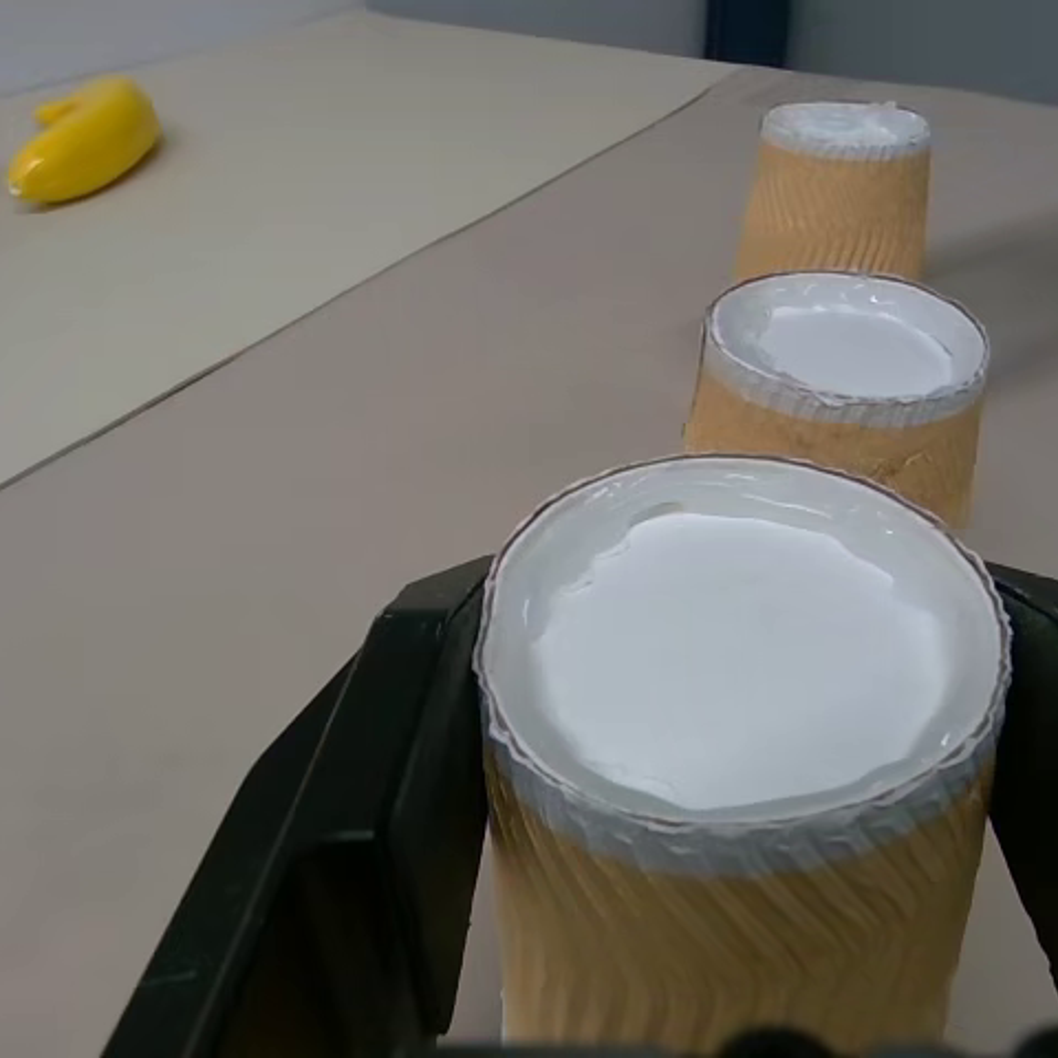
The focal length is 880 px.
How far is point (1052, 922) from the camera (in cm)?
7.2
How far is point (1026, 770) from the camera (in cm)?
7.8
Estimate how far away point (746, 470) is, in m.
0.097
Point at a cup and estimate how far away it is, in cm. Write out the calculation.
Position in the image: (743, 660)
Edges: (486, 754), (992, 754)
Span in pixels = 992 − 486 = 506 px
Real span ≈ 4.3 cm
Depth = focal length × real span / span in pixels = 880 × 4.3 / 506 = 7.5 cm
